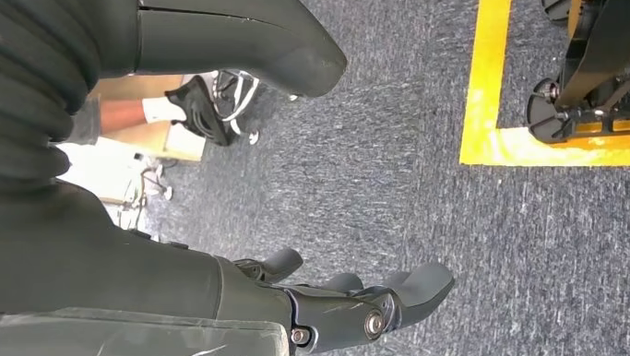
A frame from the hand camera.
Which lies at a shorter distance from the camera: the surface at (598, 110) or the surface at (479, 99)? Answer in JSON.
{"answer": "surface at (598, 110)"}
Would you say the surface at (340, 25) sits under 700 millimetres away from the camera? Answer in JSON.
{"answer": false}
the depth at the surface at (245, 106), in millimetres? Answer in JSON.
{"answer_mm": 1286}
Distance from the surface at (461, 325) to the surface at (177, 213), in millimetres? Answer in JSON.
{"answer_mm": 1299}
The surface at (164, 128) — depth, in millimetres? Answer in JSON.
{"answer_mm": 1417}
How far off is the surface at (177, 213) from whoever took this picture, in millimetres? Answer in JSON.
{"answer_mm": 1633}
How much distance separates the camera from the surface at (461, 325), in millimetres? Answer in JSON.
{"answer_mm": 591}
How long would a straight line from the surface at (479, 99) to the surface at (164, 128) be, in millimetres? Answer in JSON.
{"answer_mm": 1110}
